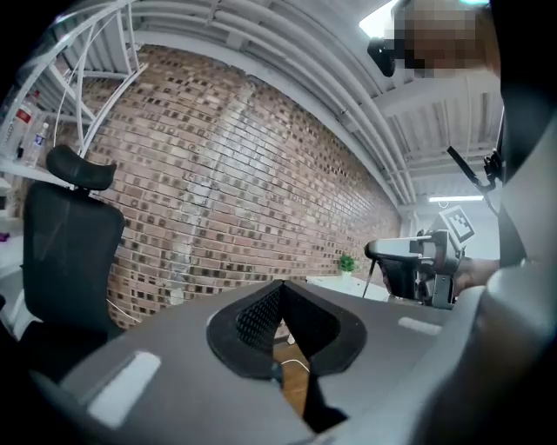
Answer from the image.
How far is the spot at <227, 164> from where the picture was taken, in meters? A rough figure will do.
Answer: About 0.78 m
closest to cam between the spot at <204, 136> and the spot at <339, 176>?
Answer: The spot at <204, 136>
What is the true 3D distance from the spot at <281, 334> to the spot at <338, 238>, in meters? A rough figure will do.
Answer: About 1.17 m
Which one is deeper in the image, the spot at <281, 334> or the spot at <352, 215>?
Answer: The spot at <352, 215>
